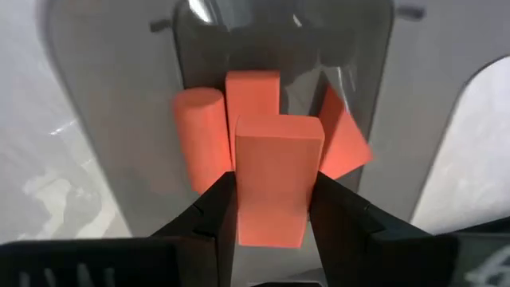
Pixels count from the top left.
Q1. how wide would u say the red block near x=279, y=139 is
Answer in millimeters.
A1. 28 mm.

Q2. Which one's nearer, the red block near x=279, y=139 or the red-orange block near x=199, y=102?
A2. The red block.

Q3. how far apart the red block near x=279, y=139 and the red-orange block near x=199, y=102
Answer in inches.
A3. 2.7 in.

